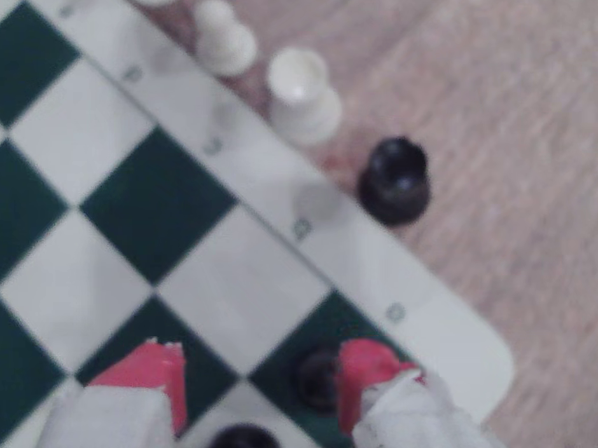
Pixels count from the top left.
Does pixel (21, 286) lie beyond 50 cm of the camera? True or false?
False.
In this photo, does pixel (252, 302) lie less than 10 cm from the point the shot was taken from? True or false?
False.
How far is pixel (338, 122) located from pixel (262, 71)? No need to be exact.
3 cm.
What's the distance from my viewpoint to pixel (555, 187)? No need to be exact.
23 cm.
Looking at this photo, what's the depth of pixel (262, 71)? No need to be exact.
24 cm.
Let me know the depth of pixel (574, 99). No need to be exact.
23 cm.
